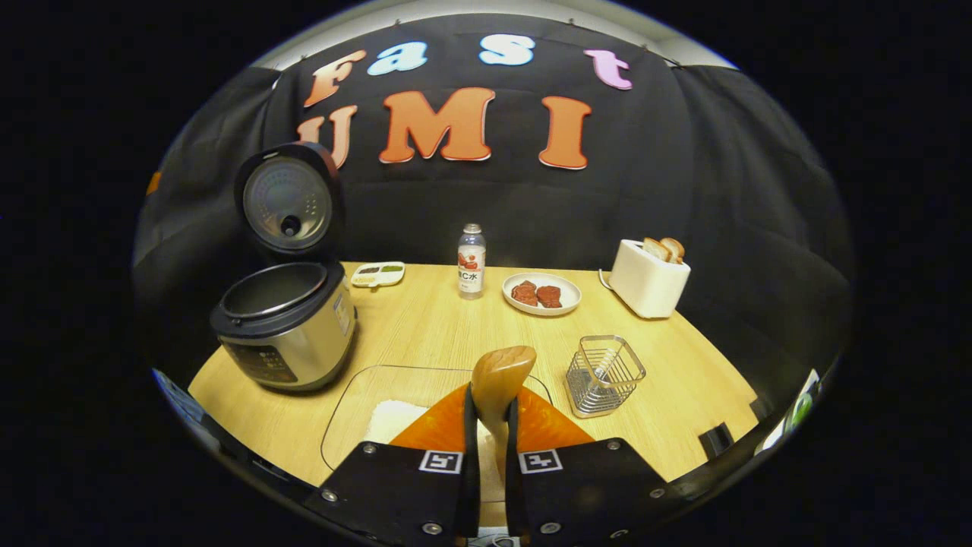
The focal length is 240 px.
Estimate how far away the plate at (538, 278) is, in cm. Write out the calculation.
Actual size: about 20.6 cm
Edge pixels: (503, 287), (579, 300)
Size in the image = sqrt((579 - 503)^2 + (300 - 287)^2) = 77 px
Distance = focal length * actual size / size in the image = 240 * 20.6 / 77 = 64.2 cm
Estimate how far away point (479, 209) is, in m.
0.75
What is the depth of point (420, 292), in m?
0.62
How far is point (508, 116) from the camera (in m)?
0.59
